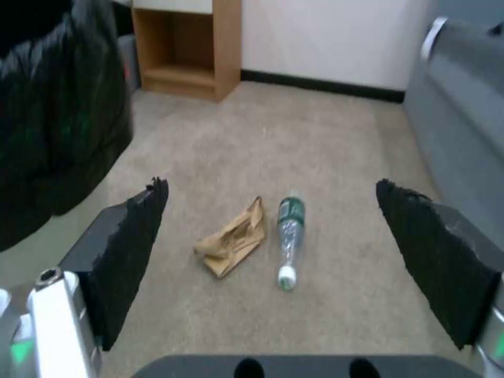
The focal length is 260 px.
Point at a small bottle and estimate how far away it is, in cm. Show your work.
Position in the image: (290, 236)
Endpoints: (279, 242), (301, 243)
Span in the image = sqrt((301 - 279)^2 + (243 - 242)^2) = 22 px
Real span: about 4.5 cm
Distance from the camera = focal length * real span / span in the image = 260 * 4.5 / 22 = 53.2 cm
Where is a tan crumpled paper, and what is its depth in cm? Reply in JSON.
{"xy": [233, 243], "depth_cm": 50.0}
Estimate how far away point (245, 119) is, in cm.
103.0
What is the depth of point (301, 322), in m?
0.429
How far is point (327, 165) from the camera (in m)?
0.798
